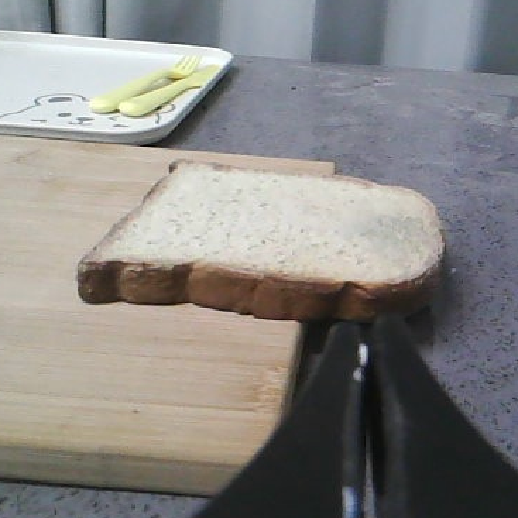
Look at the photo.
### How far is the top bread slice at pixel <270, 244> in front of your fingers, counting only the direction they point, in mm? A rough figure will do.
160 millimetres

### The gripper must shift which way to line up with the top bread slice at pixel <270, 244>, left or right?
Left

